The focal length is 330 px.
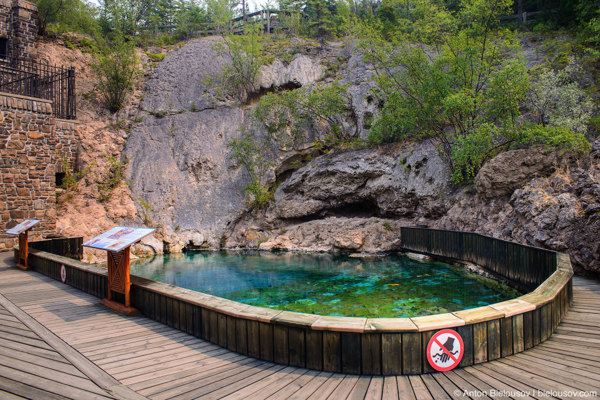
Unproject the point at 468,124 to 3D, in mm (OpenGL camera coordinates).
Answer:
(7034, 3145, -13883)

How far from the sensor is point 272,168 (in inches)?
777

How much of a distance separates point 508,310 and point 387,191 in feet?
44.5

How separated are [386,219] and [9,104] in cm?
1628

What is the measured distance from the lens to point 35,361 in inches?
145

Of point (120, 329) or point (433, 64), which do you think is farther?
point (433, 64)

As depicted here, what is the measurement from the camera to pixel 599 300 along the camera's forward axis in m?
5.71

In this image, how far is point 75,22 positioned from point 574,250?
1142 inches

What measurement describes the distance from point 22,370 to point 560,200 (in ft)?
36.6

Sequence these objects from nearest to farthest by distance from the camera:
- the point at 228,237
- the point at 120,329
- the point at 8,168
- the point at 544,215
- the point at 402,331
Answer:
the point at 402,331
the point at 120,329
the point at 544,215
the point at 8,168
the point at 228,237

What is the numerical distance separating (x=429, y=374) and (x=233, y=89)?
22.2 m

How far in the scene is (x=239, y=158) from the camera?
19.5m

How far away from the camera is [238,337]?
3.95 m

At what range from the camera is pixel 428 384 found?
313 cm

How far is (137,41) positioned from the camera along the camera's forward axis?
85.0 ft

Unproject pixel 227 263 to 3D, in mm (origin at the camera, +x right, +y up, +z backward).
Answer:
(-3102, -2703, -14164)

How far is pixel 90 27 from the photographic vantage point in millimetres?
23203

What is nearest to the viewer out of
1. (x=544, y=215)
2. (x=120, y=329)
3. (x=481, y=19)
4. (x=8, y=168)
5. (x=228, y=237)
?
(x=120, y=329)

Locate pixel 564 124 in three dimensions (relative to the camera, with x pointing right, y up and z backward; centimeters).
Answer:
(910, 259, -1143)

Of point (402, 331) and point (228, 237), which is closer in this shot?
point (402, 331)

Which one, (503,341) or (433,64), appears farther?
(433,64)

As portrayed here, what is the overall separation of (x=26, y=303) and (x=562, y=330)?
858 cm

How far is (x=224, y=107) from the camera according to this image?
2175 centimetres
